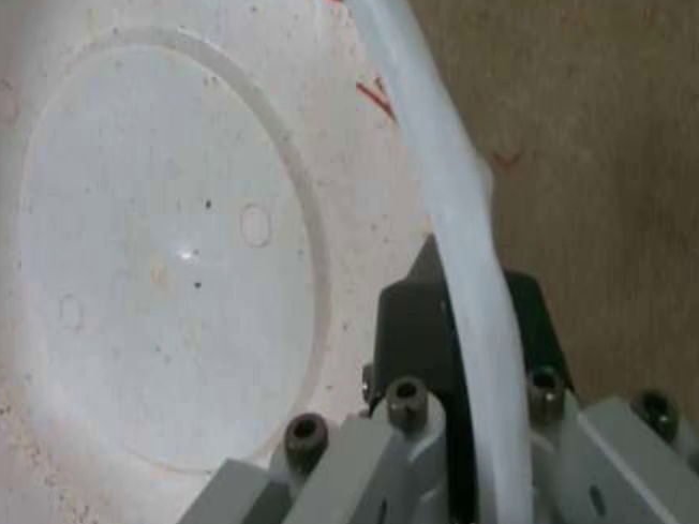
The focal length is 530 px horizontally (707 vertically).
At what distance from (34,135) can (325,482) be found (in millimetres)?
174

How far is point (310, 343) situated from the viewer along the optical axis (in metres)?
0.19

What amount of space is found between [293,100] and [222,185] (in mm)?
34

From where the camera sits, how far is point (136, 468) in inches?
8.71

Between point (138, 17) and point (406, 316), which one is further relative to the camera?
point (138, 17)

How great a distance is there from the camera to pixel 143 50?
7.12 inches

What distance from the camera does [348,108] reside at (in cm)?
16.3

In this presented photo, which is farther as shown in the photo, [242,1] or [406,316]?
[242,1]

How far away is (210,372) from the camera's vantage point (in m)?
0.20

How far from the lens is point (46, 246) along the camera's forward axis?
0.685ft

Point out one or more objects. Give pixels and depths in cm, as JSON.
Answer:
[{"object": "container", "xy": [161, 245], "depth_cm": 19.4}]

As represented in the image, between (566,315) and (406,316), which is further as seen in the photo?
(566,315)

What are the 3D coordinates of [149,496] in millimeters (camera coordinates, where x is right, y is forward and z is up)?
(-78, 220, -69)

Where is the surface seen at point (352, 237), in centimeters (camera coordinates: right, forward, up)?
(0.2, 17.3, 0.6)

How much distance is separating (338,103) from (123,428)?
13.3cm

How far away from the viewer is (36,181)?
204 mm

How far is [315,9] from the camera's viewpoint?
0.16 m
